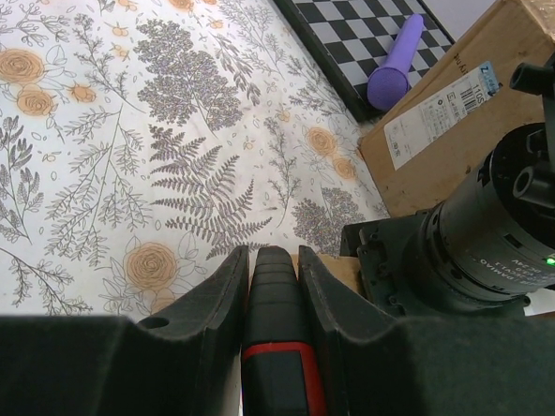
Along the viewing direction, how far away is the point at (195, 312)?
8.1 centimeters
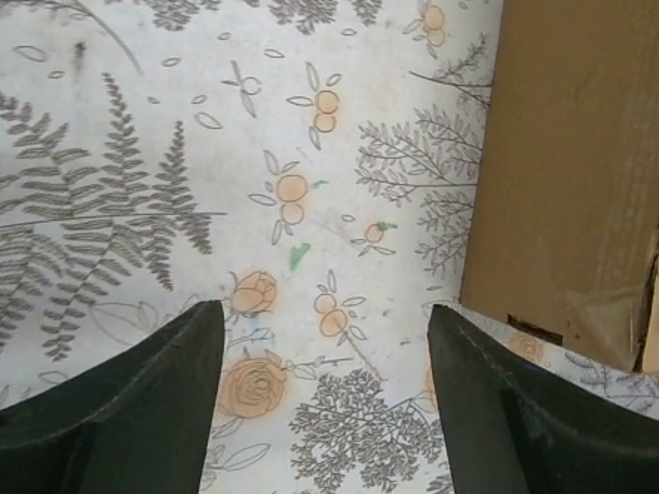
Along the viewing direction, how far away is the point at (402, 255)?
25.8 centimeters
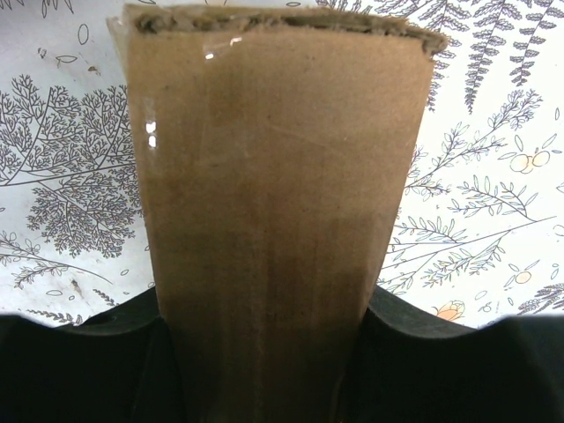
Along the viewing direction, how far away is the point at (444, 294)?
20.6 centimeters
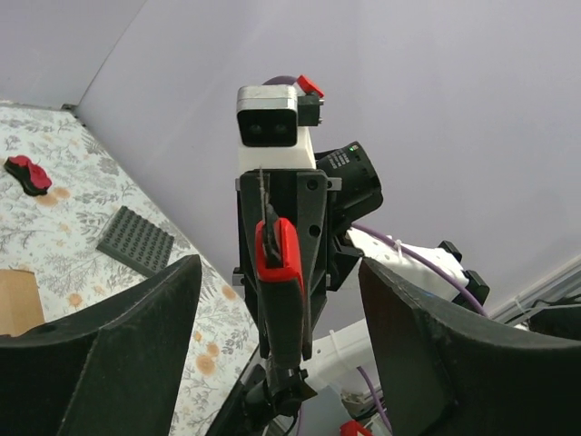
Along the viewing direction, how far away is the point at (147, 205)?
82.5 centimeters
